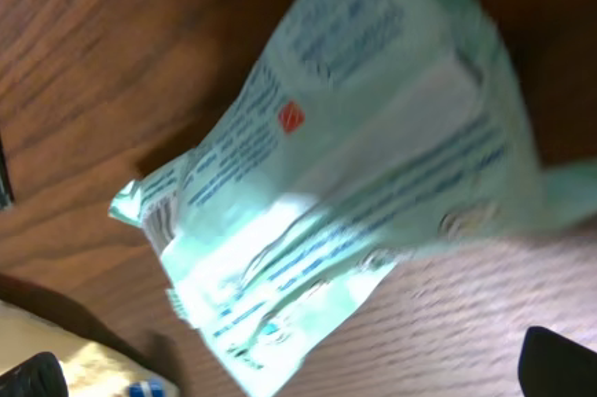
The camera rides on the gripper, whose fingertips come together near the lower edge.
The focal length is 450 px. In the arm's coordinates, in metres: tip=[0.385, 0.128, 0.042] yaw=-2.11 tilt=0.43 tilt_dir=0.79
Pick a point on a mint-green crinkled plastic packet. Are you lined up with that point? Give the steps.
Mint-green crinkled plastic packet: pixel (361, 166)
Where the gripper would land: (317, 325)
Gap right in the picture ~ 0.009 m
Gap up in the picture ~ 0.043 m
Picture right, in the arm's axes = (cos(yaw), sin(yaw)) = (cos(-2.11), sin(-2.11)) = (-0.513, -0.858)
Picture up, in the arm's axes = (-sin(yaw), cos(yaw)) = (0.858, -0.513)
Move = gap right * picture right + gap up * picture up = 0.009 * (-0.513, -0.858) + 0.043 * (0.858, -0.513) = (0.032, -0.030) m
Goal = tip + move = (0.385, 0.128) + (0.032, -0.030) = (0.417, 0.098) m
Distance to move = sqrt(0.032**2 + (-0.030)**2) = 0.044 m
Lined up (within 0.02 m)? 0.044 >= 0.02, so no
